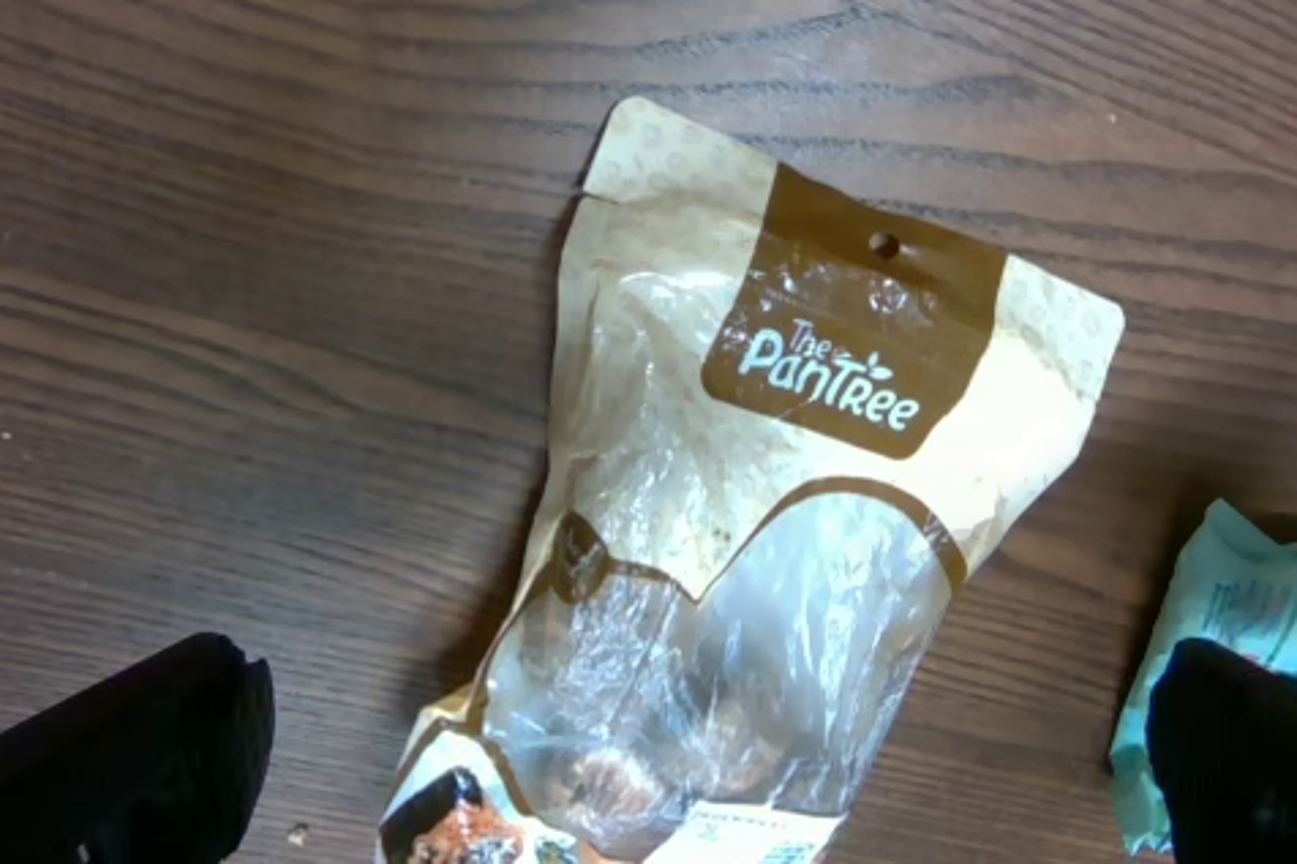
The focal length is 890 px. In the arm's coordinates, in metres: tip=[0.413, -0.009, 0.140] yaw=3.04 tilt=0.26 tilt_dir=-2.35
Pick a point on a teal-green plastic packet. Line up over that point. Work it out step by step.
Teal-green plastic packet: pixel (1295, 603)
Where the gripper would land: (593, 393)
Error right in the image ≈ 0.205 m
Error up in the image ≈ -0.071 m
Image right, in the arm's axes = (cos(yaw), sin(yaw)) = (cos(3.04), sin(3.04)) = (-0.995, 0.101)
Image up, in the arm's axes = (-sin(yaw), cos(yaw)) = (-0.101, -0.995)
Move = error right × image right + error up × image up = 0.205 × (-0.995, 0.101) + (-0.071) × (-0.101, -0.995) = (-0.197, 0.091) m
Target = tip + move = (0.413, -0.009) + (-0.197, 0.091) = (0.216, 0.082) m
Distance to move = √((-0.197)² + 0.091²) = 0.217 m
Lined up before moving (within 0.02 m)? 0.217 ≥ 0.02, so no
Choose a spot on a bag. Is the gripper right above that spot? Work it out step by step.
Bag: pixel (829, 372)
Where the gripper would land: (593, 393)
Error right in the image ≈ 0.060 m
Error up in the image ≈ 0.001 m
Image right, in the arm's axes = (cos(yaw), sin(yaw)) = (cos(3.04), sin(3.04)) = (-0.995, 0.101)
Image up, in the arm's axes = (-sin(yaw), cos(yaw)) = (-0.101, -0.995)
Move = error right × image right + error up × image up = 0.060 × (-0.995, 0.101) + 0.001 × (-0.101, -0.995) = (-0.060, 0.005) m
Target = tip + move = (0.413, -0.009) + (-0.060, 0.005) = (0.353, -0.004) m
Distance to move = √((-0.060)² + 0.005²) = 0.060 m
Lined up (within 0.02 m)? 0.060 ≥ 0.02, so no
